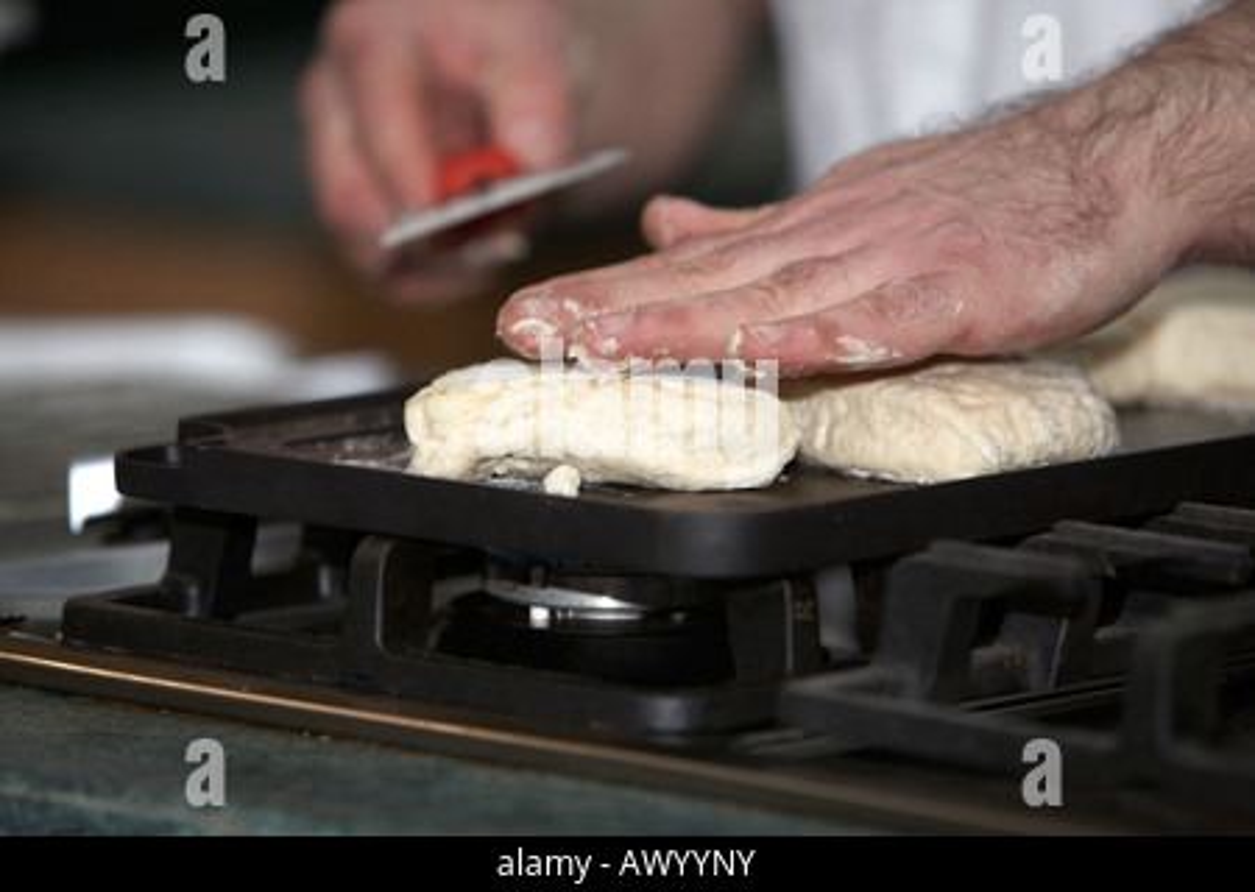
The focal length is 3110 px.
Can you tell how far the dough at (598, 427) is from the camera? Give it in centimeters.
About 77.3 cm from the camera.
Is the metal scraper or the gas burner at (592, 625) the nearer one?
The gas burner is closest.
distance from camera to point (520, 82)? Give it in centimeters.
123.1 cm.
Estimate depth: point (573, 324). Give it in centimeters.
Its depth is about 79.9 cm.
If I drew a straight line from point (573, 324) to the dough at (598, 427), how long would it be? Give it in centimeters.
Just about 3.8 cm.
Estimate the distance that separates the metal scraper at (497, 199) and the gas burner at (592, 625). Give it in centimeters.
Close to 29.6 cm.
what is distance of point (782, 316) to the camera
Give it in centimeters.
Estimated at 79.9 cm.
From where this photo was taken, how far away is point (1178, 634)? Give it in centimeters.
It's 66.8 cm away.
